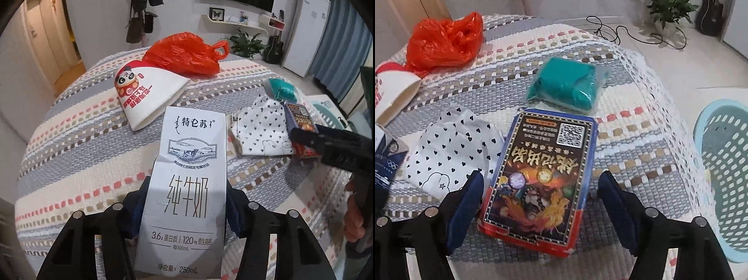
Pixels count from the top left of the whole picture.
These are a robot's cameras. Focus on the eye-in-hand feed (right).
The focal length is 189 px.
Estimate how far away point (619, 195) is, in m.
0.09
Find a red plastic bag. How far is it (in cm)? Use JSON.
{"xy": [446, 42], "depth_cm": 17.6}
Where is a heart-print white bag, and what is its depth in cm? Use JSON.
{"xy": [455, 151], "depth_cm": 13.1}
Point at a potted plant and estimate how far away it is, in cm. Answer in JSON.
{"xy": [668, 5], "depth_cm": 97.7}
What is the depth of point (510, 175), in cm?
11.0
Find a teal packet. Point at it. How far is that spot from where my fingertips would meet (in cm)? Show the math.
Where the fingertips would meet: pixel (545, 179), depth: about 12.9 cm
Teal packet: pixel (567, 84), depth: about 13.4 cm
Ahead = object depth - fingertip depth = 13.4 - 12.9 = 0.5 cm
Right of the fingertips: about 1.7 cm
Down from the fingertips: about -6.7 cm
Total distance = sqrt(ahead^2 + right^2 + down^2) = sqrt(0.5^2 + 1.7^2 + (-6.7)^2) = 6.9 cm
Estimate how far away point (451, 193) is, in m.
0.09
